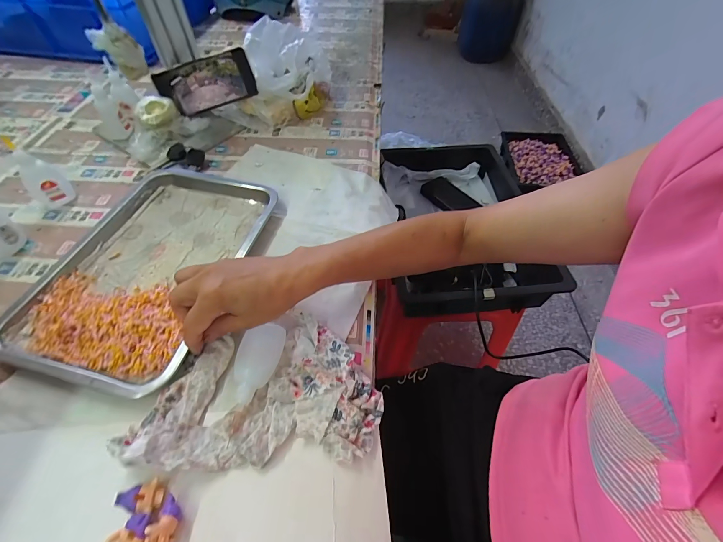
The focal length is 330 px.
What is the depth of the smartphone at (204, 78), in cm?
59.6
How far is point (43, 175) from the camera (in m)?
0.449
